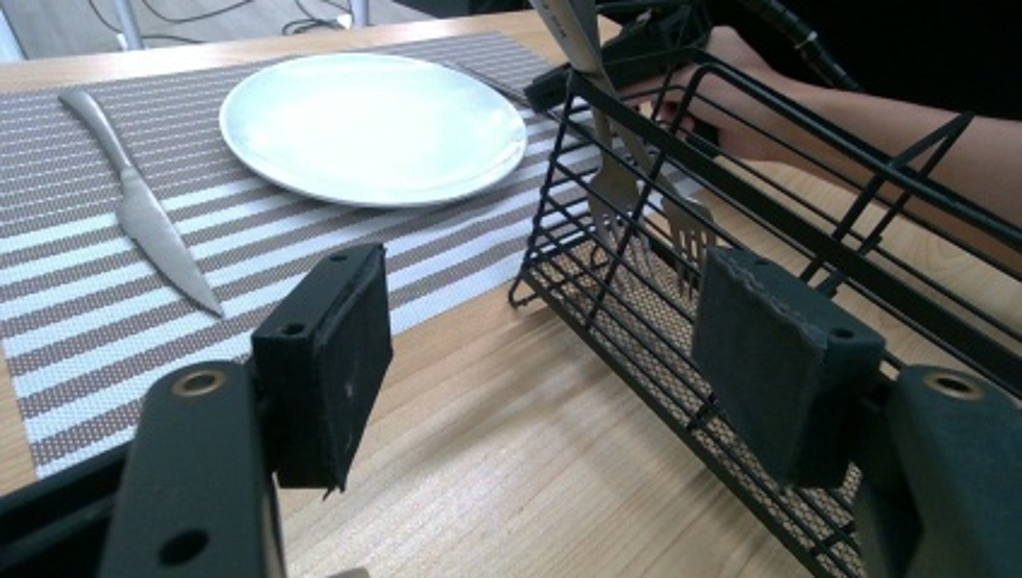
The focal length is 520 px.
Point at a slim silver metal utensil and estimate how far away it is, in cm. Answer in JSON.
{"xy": [148, 225], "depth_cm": 26.8}
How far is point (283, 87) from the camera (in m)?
0.372
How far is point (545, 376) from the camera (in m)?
0.248
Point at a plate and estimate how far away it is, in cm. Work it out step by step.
Pixel: (367, 128)
Edges: (222, 130), (524, 130)
Apparent span = 524 - 222 = 302 px
Actual span: about 19.4 cm
Distance = focal length * actual span / apparent span = 520 * 19.4 / 302 = 33.4 cm
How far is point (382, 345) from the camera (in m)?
0.100
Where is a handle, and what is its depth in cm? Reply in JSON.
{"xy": [75, 99], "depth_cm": 33.2}
